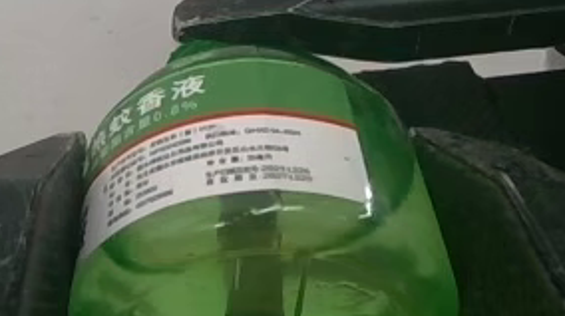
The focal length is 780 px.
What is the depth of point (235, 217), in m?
0.072
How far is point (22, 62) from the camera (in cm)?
32.7
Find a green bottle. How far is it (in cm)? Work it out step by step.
Location: (267, 283)
Endpoints: (85, 221), (448, 264)
Apparent size = √((448 − 85)² + (264 − 221)²) = 366 px
Real size ≈ 3.7 cm
Depth = focal length × real size / apparent size = 780 × 3.7 / 366 = 7.9 cm
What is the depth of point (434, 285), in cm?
7.5
